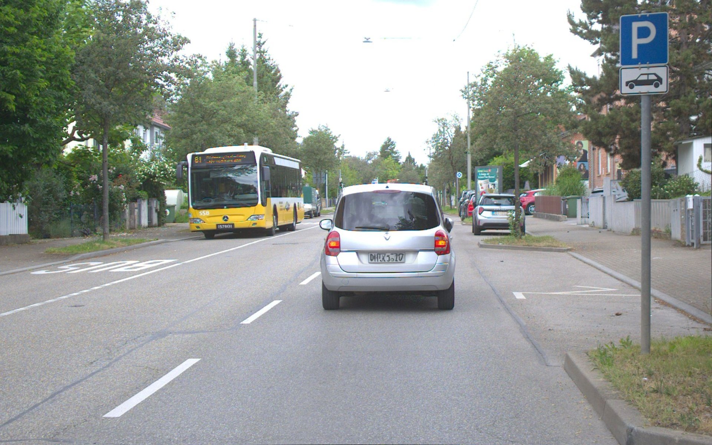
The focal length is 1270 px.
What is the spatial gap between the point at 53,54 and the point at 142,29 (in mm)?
6551

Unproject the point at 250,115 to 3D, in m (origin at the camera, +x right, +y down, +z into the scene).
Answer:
(-4.06, -3.98, 49.81)

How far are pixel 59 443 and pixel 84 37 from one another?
29612mm

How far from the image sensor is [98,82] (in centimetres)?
3368

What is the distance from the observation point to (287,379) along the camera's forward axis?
10.0m

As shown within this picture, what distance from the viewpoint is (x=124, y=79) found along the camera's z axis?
34.6m

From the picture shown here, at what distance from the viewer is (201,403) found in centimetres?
893

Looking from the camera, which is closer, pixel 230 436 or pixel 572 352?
pixel 230 436

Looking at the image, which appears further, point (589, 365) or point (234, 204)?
point (234, 204)

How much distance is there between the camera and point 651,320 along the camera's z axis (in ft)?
48.4

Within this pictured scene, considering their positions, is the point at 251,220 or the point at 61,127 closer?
the point at 61,127

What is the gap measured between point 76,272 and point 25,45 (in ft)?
26.2

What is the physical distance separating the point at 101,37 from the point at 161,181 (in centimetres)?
1846

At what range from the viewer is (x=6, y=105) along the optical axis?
109 ft

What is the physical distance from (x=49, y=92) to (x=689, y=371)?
2361cm

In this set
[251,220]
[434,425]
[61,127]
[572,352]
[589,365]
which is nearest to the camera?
[434,425]

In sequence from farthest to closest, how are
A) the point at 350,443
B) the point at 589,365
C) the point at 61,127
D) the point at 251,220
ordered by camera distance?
the point at 251,220, the point at 61,127, the point at 589,365, the point at 350,443

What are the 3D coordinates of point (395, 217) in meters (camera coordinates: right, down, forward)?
(0.49, -0.01, 14.93)

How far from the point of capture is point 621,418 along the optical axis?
8018mm

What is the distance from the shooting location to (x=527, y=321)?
46.3ft

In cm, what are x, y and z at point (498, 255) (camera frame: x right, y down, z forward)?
(318, 82, 2794)

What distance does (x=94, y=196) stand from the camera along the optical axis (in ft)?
148

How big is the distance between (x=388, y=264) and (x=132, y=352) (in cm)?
383
